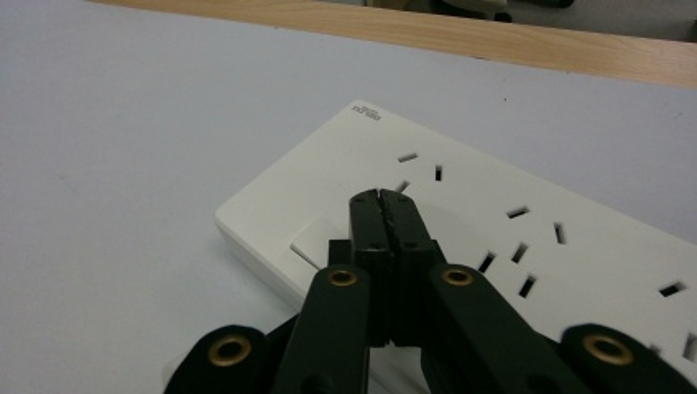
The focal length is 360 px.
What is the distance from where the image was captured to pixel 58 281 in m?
0.144

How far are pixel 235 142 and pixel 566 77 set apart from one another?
18.9 cm

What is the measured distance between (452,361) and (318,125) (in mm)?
152

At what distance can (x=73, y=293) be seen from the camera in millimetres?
140

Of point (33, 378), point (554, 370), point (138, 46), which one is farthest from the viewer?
point (138, 46)

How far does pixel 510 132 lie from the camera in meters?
0.178

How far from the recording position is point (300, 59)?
23.8 cm

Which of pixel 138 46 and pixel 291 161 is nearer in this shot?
pixel 291 161

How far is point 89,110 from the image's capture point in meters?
0.220

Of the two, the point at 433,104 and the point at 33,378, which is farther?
the point at 433,104

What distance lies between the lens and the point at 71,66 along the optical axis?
259 millimetres

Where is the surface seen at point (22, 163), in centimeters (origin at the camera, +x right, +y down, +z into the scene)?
(-17.7, -1.8, 19.3)

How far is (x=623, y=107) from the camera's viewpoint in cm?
18.3

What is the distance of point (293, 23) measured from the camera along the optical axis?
31.9cm

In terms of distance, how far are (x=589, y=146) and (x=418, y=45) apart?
0.516 ft

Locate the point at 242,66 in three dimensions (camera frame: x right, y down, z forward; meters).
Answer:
(-0.071, -0.087, 0.239)

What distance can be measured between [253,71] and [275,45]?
0.111 feet

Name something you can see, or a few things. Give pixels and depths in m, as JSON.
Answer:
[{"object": "white plastic power strip", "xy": [493, 220], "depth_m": 0.116}]
